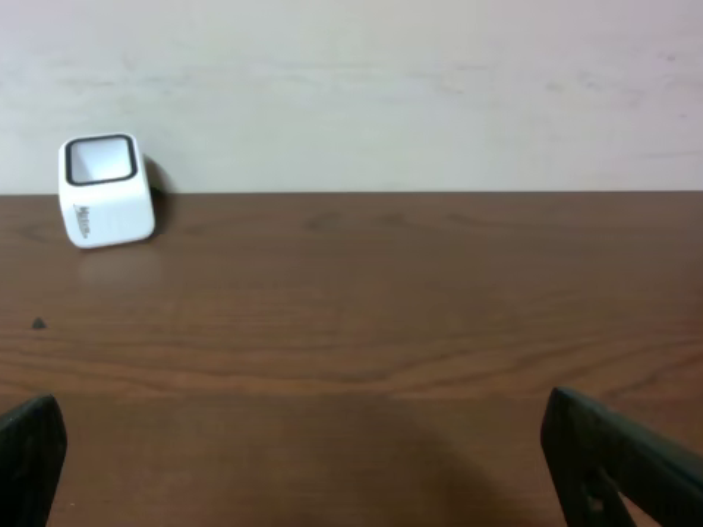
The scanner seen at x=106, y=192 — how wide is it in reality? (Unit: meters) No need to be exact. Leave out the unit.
0.08
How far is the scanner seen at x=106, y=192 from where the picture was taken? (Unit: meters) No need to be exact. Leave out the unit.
0.47
